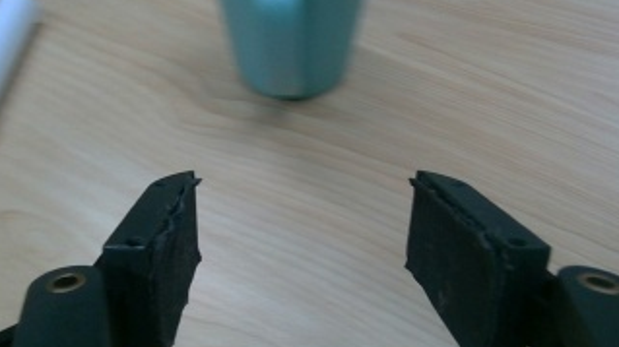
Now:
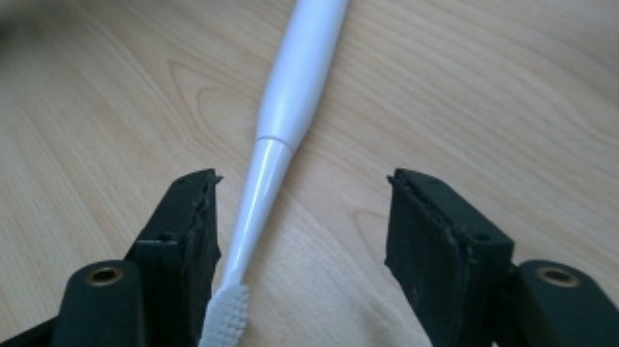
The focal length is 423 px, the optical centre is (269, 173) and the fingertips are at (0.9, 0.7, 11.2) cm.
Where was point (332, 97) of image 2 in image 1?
out of view
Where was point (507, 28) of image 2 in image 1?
[139, 57]
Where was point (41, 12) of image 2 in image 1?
out of view
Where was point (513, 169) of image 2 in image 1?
[120, 159]
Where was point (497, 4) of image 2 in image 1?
[137, 40]
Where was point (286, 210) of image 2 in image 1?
out of view
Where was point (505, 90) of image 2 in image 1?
[127, 103]
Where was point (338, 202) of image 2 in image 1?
out of view
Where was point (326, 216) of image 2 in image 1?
out of view
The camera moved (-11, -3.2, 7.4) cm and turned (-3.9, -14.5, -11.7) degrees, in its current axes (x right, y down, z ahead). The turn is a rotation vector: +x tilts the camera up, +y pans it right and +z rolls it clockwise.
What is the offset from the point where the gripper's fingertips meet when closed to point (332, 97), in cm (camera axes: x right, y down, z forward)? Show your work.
Match in image 1: out of view, so can't triangulate
Depth by eye: about 19.5 cm
Right of the camera = (x - centre x) * depth / focal length = (332 - 269) * 19.5 / 423 = 2.9 cm
Down from the camera = (y - centre y) * depth / focal length = (97 - 173) * 19.5 / 423 = -3.5 cm
From the fingertips = (right, down, depth) - fingertips = (2.9, -3.5, 19.5) - (0.9, 0.7, 11.2) = (2.0, -4.2, 8.3) cm
Between the fingers? no
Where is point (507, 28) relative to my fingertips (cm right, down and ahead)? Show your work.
Match in image 1: (139, 57)
Lens distortion: small
Corrected for the turn = (139, 57) rotated by (3.9, 14.5, 11.7) degrees = (276, 17)
Shift in x = 276 - 507 = -231 px
Pixels from centre = 276 - 269 = 7 px
Depth = (focal length * move right - pixels from centre * move ahead) / shift = (423 * (-11) - 7 * 7.4) / (-231) = (-4653 - 51.8) / (-231) = -4704.8 / (-231) = 20.4 cm
Right of the camera: about 11.6 cm
Down from the camera: about -7.1 cm
From the fingertips = (right, down, depth) - fingertips = (11.6, -7.1, 20.4) - (0.9, 0.7, 11.2) = (10.7, -7.8, 9.2) cm
Between the fingers? no
